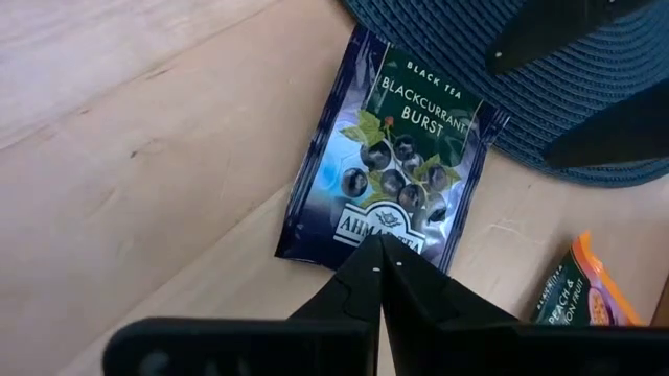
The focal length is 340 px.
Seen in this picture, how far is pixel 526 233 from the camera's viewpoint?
0.116 meters

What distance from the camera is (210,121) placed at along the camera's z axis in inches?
3.16

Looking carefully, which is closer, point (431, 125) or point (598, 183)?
point (431, 125)

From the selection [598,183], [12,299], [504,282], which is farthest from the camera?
[598,183]

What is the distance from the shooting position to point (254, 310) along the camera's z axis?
0.258 ft

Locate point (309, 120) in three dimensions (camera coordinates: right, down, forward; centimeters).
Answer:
(-0.7, -1.8, 8.8)

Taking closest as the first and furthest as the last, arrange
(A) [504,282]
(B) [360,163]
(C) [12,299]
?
(C) [12,299]
(B) [360,163]
(A) [504,282]

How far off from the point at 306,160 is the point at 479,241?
0.061 meters

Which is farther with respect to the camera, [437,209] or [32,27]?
[437,209]

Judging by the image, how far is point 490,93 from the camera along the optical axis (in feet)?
0.369

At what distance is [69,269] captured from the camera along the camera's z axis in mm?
67

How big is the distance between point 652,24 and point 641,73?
0.025m

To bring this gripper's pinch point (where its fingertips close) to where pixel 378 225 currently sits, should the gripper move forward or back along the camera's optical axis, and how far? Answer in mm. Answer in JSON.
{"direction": "back", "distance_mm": 19}

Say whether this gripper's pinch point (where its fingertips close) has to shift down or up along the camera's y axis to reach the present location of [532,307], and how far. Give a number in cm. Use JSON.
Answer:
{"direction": "down", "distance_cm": 2.2}

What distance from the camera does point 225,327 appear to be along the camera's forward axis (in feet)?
0.114

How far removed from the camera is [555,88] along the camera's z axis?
4.96 inches

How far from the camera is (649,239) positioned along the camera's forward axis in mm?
145

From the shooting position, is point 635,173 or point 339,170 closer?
point 339,170

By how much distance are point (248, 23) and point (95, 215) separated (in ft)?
0.187

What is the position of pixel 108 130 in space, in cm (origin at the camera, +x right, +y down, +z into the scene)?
(-4.9, -1.3, 7.2)

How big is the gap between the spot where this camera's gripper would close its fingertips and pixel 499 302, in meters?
0.047

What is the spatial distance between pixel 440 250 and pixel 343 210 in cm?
3.2

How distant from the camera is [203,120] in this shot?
80mm

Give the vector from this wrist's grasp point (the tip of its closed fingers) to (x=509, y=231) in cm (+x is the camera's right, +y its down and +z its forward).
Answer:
(4.8, -0.6, 0.4)

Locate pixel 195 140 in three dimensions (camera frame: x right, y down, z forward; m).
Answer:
(-0.033, -0.012, 0.079)

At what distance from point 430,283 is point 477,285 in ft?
0.145

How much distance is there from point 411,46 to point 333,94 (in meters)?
0.033
